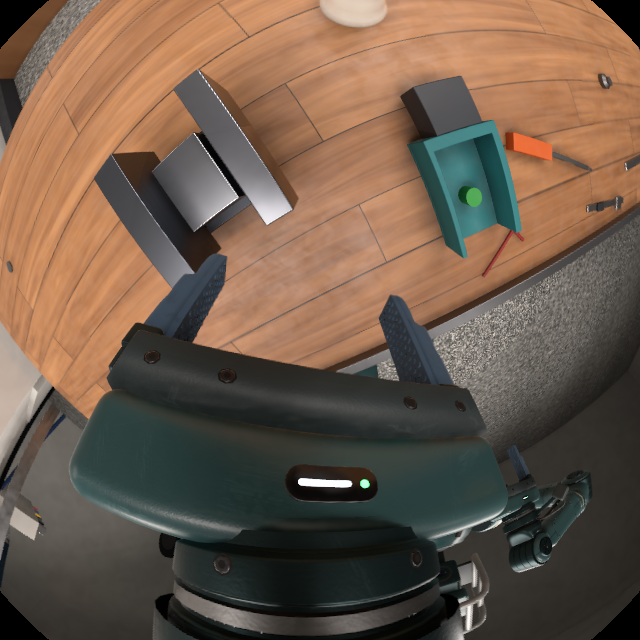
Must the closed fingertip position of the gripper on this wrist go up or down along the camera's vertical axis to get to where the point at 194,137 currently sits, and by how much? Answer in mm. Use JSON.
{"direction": "up", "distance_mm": 201}

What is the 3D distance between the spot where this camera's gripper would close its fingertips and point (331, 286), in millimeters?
324

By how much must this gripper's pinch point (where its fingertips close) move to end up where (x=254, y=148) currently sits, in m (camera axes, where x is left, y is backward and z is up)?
(0.057, -0.052, 0.150)

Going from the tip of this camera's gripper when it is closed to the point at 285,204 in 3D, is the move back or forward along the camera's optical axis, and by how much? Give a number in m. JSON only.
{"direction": "forward", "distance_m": 0.087}

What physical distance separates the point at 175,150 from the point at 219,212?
0.106 m

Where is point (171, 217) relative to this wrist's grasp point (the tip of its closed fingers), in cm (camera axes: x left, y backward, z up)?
(18.2, -11.4, 11.1)

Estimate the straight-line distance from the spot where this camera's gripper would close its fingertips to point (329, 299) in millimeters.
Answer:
337

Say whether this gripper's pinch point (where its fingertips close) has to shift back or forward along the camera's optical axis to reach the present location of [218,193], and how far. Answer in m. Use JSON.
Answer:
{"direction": "forward", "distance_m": 0.116}

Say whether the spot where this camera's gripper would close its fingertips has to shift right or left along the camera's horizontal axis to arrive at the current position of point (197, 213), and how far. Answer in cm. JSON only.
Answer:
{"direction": "left", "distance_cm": 15.0}

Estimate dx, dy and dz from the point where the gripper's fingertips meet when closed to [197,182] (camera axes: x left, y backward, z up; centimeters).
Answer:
(14.5, -10.5, 15.2)

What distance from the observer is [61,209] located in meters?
0.321

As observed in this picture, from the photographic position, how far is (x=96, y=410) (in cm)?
3.7

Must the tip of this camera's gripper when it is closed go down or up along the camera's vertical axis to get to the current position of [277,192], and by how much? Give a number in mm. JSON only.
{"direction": "up", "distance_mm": 109}

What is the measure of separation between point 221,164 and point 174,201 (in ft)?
0.255

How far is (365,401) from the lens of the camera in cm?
6.3

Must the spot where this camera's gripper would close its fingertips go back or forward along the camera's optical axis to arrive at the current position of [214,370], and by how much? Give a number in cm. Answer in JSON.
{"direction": "back", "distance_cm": 9.4}

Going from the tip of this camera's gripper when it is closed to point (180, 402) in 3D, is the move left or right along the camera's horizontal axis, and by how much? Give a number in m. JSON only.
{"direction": "left", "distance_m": 0.023}

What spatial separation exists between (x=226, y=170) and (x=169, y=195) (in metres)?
0.082

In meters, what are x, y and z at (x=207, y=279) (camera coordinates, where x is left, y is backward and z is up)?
(0.054, -0.111, 0.019)

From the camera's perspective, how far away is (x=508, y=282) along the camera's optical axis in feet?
1.523
